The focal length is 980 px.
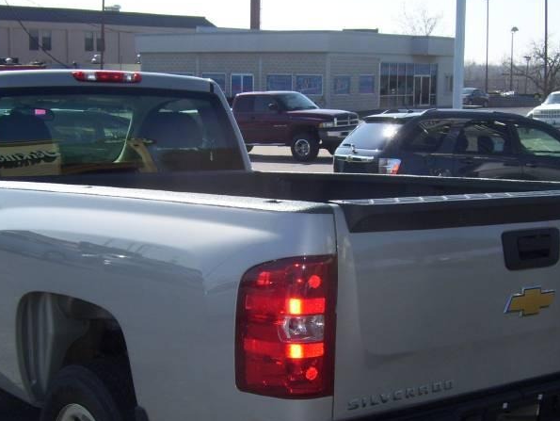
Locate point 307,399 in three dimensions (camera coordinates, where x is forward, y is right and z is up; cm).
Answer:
(298, 8, -58)

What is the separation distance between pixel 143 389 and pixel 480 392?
118 centimetres

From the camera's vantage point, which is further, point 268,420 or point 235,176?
point 235,176

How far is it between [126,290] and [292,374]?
776 millimetres

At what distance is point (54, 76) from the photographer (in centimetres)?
538

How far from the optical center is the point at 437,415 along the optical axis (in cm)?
326

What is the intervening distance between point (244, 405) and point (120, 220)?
93cm

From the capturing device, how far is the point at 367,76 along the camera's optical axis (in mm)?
56605

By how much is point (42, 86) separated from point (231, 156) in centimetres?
125

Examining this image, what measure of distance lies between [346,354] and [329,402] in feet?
0.52

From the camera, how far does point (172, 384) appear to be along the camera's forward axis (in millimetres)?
3248

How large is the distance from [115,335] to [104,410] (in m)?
0.63

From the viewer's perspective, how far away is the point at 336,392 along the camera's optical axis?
303 centimetres

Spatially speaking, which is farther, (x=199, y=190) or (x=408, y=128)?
(x=408, y=128)

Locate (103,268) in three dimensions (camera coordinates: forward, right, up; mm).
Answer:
(3563, -651, -214)

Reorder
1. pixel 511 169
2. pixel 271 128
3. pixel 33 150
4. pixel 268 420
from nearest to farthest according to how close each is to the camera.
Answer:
pixel 268 420, pixel 33 150, pixel 511 169, pixel 271 128

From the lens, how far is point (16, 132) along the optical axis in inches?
204

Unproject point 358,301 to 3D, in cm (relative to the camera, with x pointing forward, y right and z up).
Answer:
(304, 24, -28)

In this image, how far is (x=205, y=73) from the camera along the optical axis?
56.2 m

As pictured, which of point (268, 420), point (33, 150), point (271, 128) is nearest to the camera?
point (268, 420)

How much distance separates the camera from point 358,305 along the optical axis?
3.04 metres

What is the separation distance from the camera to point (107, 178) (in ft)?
17.9

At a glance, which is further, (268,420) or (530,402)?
(530,402)
